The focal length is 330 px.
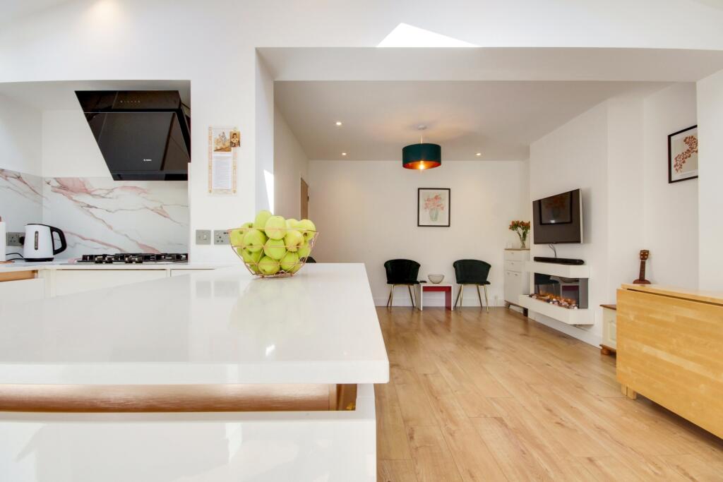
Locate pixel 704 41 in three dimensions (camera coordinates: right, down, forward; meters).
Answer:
(2.19, -1.27, 2.12)

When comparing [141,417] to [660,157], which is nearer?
[141,417]

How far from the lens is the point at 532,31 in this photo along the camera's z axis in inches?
83.2

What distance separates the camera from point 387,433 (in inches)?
70.0

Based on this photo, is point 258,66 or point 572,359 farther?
point 572,359

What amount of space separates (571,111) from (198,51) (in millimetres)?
3574

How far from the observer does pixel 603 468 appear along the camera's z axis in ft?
4.97

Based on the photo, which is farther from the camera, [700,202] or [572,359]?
[572,359]

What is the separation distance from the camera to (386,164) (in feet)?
18.6

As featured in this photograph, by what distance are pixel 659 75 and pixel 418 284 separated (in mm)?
3619

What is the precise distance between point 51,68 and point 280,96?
5.30ft

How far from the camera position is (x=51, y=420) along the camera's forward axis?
1.07 ft

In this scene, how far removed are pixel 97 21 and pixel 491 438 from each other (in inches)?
139

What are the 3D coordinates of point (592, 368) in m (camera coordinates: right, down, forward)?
(1.92, 1.06, 2.76)

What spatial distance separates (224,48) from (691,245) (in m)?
3.93

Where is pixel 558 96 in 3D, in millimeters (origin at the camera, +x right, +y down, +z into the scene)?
(1861, -1370, 3143)

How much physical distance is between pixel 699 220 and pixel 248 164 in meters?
3.25

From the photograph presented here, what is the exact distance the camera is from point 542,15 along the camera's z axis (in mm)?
2117

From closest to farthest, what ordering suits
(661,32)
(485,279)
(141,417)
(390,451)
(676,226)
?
(141,417)
(390,451)
(661,32)
(676,226)
(485,279)

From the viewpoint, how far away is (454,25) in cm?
212

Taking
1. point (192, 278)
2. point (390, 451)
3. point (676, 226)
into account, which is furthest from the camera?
point (676, 226)

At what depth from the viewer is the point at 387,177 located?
568 cm

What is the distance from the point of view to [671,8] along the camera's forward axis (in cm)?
212
